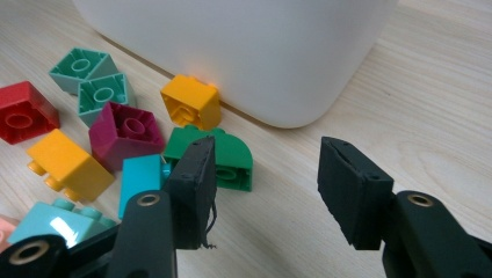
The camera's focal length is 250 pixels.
**Question:** Tell me how far into the scene the orange brick seen at (x=192, y=101) sits, measured from the camera. Answer in millimeters.
**Answer:** Roughly 154 mm

**Question:** Which one's further back, the yellow brick seen at (x=70, y=165) or the red brick seen at (x=23, y=114)?
**Answer:** The red brick

**Question:** Need the closer of the magenta brick seen at (x=124, y=131) and the bin seen at (x=243, y=45) to the camera.
**Answer:** The bin

**Question:** What size is the yellow brick seen at (x=70, y=165) along its longest edge? Answer in millimeters.
**Answer:** Roughly 44 mm

**Question:** Depth to the dark green arched brick seen at (x=230, y=156), please. Answer in millimeters.
**Answer:** Roughly 133 mm

